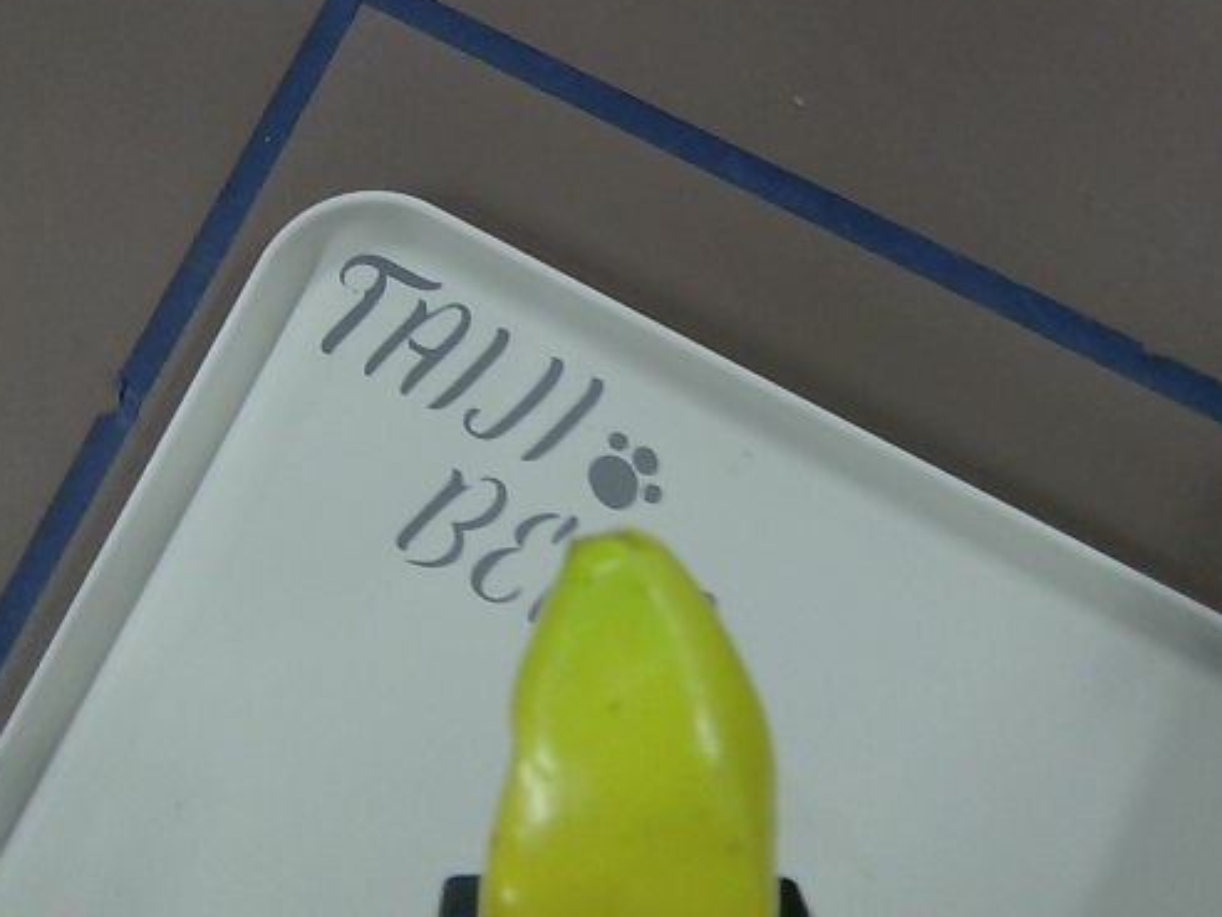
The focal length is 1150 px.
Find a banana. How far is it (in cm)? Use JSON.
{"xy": [635, 811], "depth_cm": 14.3}
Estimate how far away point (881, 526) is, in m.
0.29
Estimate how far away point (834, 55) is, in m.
0.31
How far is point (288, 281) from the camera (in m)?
0.31
